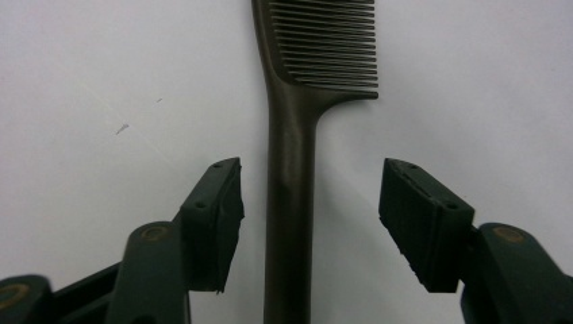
- depth to the surface at (145, 53): 12 centimetres
- depth to the surface at (399, 269): 13 centimetres
- depth to the surface at (302, 193): 11 centimetres
